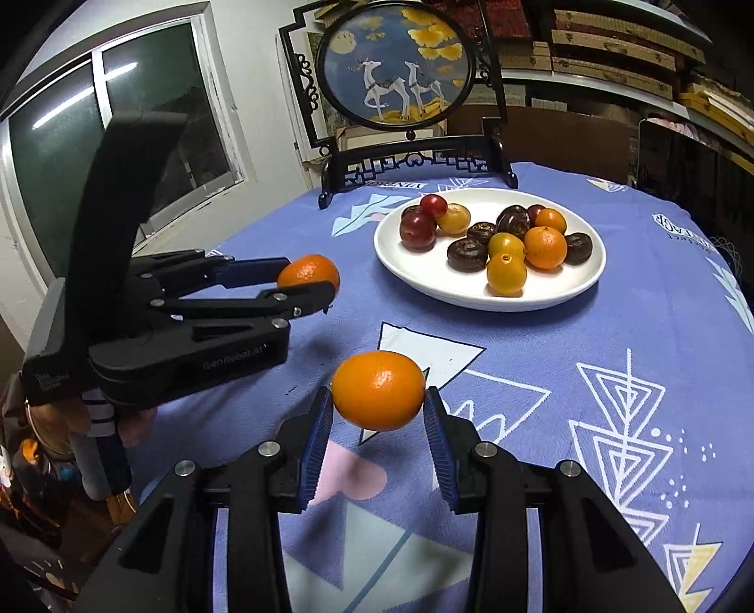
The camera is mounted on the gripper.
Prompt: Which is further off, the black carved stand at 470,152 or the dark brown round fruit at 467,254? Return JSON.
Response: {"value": "black carved stand"}

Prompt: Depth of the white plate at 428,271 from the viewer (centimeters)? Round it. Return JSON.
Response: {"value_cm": 29}

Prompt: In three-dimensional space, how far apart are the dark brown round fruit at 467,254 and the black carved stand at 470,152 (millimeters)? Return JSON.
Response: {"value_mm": 379}

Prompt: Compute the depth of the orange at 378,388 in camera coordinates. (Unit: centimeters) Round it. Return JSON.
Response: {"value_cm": 11}

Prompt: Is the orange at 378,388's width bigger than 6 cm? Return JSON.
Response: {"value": false}

